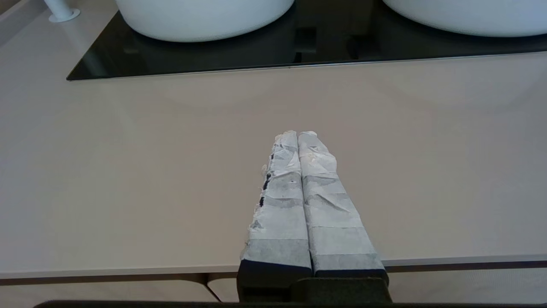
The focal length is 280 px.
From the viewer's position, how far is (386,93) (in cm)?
35.3

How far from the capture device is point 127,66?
421 mm

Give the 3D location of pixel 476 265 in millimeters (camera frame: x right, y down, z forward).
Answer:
(162, 86, 220)

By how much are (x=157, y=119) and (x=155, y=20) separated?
18.1cm

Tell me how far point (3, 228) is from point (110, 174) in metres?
0.101

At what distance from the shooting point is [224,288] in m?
0.236

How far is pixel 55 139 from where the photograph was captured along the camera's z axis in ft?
1.096

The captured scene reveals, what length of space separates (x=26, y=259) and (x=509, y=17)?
24.15 inches

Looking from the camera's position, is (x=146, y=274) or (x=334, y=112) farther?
(x=334, y=112)

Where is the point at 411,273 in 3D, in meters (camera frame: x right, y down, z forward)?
(0.111, 0.094, 0.223)

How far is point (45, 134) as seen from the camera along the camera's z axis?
0.341 meters

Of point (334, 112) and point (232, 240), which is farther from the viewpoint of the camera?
point (334, 112)

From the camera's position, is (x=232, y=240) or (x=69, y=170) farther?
(x=69, y=170)

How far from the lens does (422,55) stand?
1.294 feet

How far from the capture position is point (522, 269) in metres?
0.217

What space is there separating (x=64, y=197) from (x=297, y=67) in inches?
12.81

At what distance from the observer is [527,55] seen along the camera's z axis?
0.376 meters
